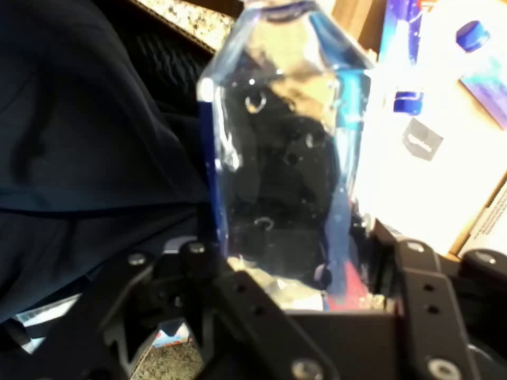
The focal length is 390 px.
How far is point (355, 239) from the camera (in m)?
0.138
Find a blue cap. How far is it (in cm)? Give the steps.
Pixel: (472, 36)
Endpoints: (463, 25), (480, 47)
Size in pixels = sqrt((480 - 463)^2 + (47 - 25)^2) = 28 px
True size ≈ 3.2 cm
Depth = focal length * true size / size in pixels = 390 * 3.2 / 28 = 44.6 cm
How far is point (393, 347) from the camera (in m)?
0.086
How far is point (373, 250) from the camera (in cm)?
14.2
